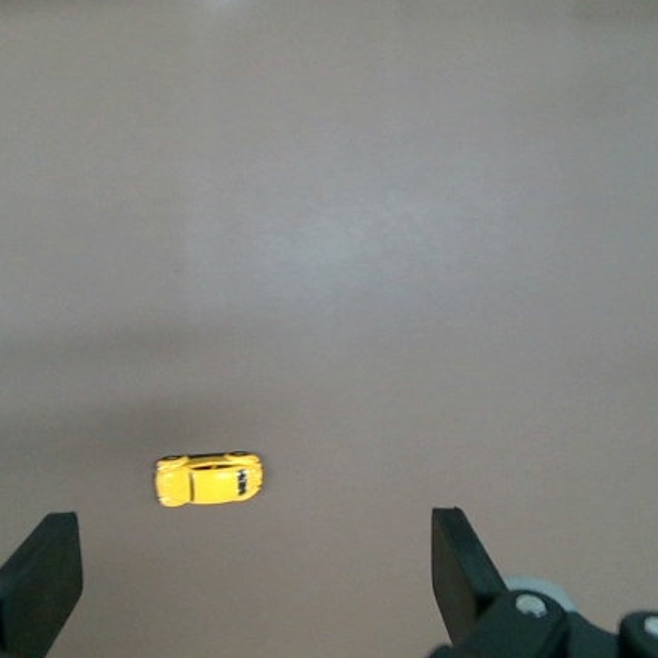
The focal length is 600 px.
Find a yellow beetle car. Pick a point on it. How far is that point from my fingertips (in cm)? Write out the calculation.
Where the fingertips would meet: pixel (257, 519), depth ≈ 16.4 cm
Yellow beetle car: pixel (207, 478), depth ≈ 58.4 cm
Forward = object depth - fingertip depth = 58.4 - 16.4 = 42.0 cm
Right of the fingertips ≈ -7.7 cm
Down from the fingertips ≈ 11.2 cm
Straight-line distance = √(forward² + right² + down²) = √(42.0² + (-7.7)² + 11.2²) = 44.1 cm
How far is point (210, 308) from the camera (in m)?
0.613
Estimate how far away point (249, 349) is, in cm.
61.8
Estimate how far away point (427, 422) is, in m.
0.636
